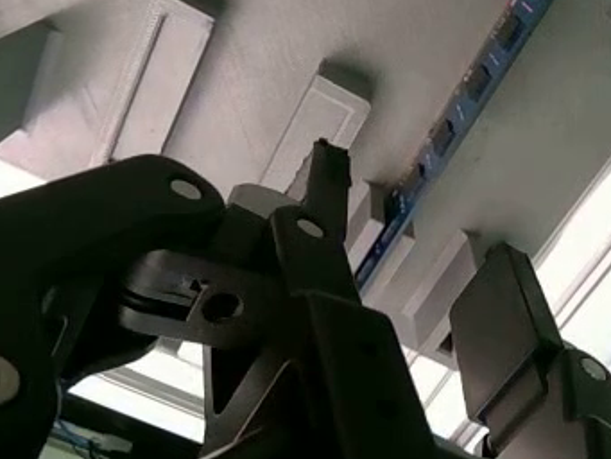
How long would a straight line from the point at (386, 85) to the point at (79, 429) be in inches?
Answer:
40.2 inches
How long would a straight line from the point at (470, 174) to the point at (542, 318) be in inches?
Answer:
3.5 inches
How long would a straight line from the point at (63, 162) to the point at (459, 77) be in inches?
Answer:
4.9 inches
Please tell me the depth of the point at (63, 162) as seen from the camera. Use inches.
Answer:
9.0 inches
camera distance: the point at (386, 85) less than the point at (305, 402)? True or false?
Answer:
False
